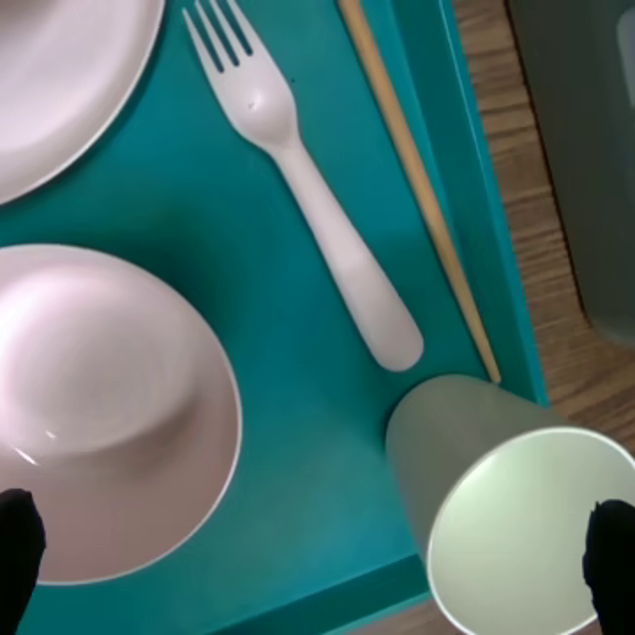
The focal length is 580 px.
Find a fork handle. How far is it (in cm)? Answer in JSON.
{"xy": [381, 318], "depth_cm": 23.6}
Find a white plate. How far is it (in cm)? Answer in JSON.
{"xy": [50, 381], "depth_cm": 22.7}
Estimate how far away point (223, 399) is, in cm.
20.3
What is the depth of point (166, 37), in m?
0.207
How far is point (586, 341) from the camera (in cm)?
26.4
